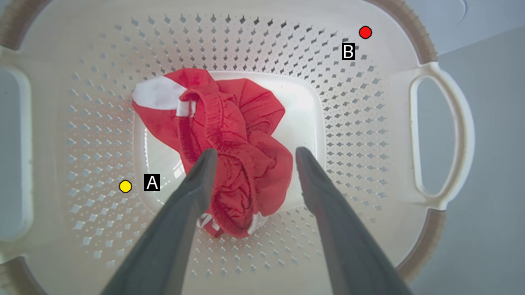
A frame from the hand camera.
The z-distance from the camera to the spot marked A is 21.0 cm.
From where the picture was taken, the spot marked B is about 18.5 cm away.
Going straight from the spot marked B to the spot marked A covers 28.3 cm.
